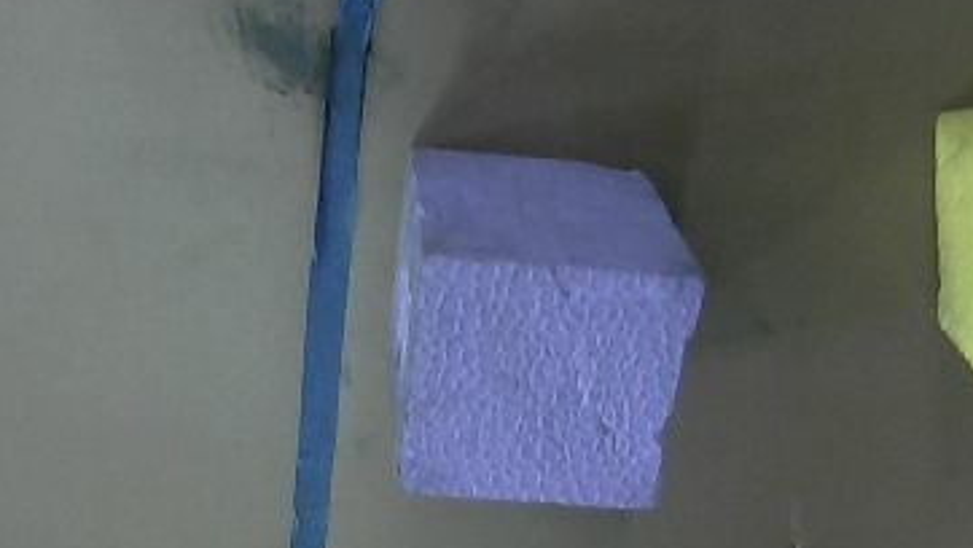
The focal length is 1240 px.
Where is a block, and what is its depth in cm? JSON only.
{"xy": [552, 288], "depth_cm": 25.1}
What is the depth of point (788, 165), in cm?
30.7
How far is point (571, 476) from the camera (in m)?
0.27
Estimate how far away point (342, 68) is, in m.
0.30
